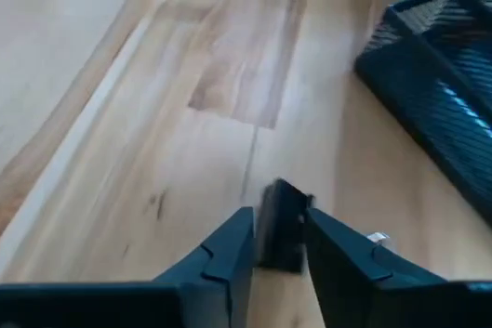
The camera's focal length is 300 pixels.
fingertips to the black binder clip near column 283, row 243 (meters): 0.011
